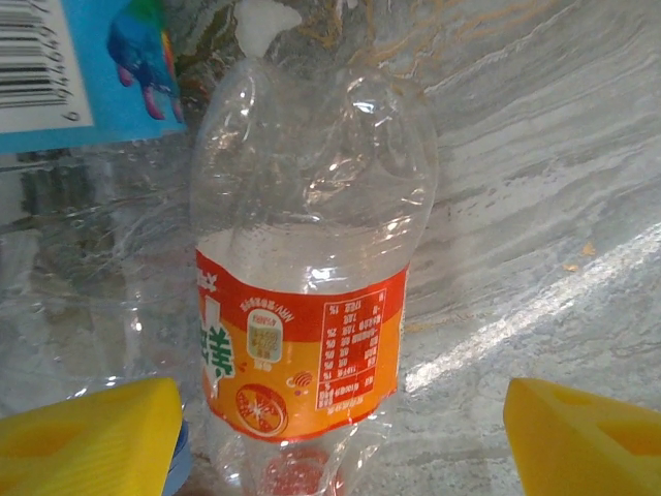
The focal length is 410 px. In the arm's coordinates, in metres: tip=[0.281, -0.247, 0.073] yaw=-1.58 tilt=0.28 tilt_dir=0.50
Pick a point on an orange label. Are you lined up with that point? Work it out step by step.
Orange label: at (300, 357)
Where the gripper would land: (343, 391)
Offset right in the image ≈ -0.009 m
Offset up in the image ≈ 0.011 m
Image right, in the arm's axes = (cos(yaw), sin(yaw)) = (cos(-1.58), sin(-1.58)) = (-0.009, -1.000)
Image up, in the arm's axes = (-sin(yaw), cos(yaw)) = (1.000, -0.009)
Move = offset right × image right + offset up × image up = -0.009 × (-0.009, -1.000) + 0.011 × (1.000, -0.009) = (0.011, 0.009) m
Target = tip + move = (0.281, -0.247) + (0.011, 0.009) = (0.292, -0.238) m
Length of the move = √(0.011² + 0.009²) = 0.014 m
Lined up (within 0.02 m)? 0.014 < 0.02, so yes
